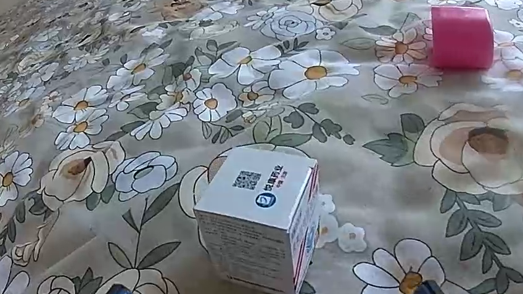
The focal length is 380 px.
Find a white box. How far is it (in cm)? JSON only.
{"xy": [256, 227], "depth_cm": 14.7}
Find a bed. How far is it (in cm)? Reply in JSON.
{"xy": [489, 160], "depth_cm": 21.3}
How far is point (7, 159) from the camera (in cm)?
33.4
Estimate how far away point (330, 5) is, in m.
0.418
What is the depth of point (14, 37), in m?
0.791
